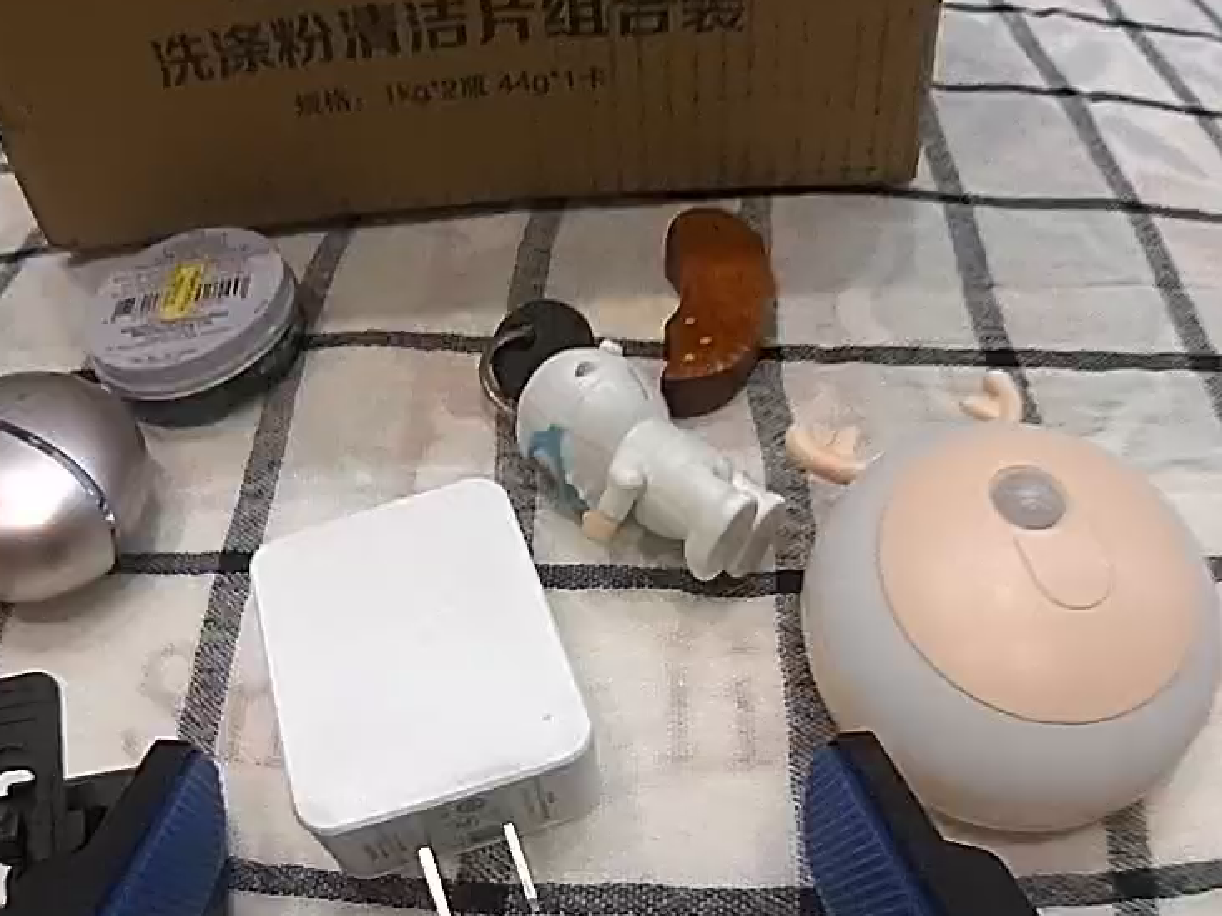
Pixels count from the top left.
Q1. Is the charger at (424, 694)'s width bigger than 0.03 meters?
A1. Yes.

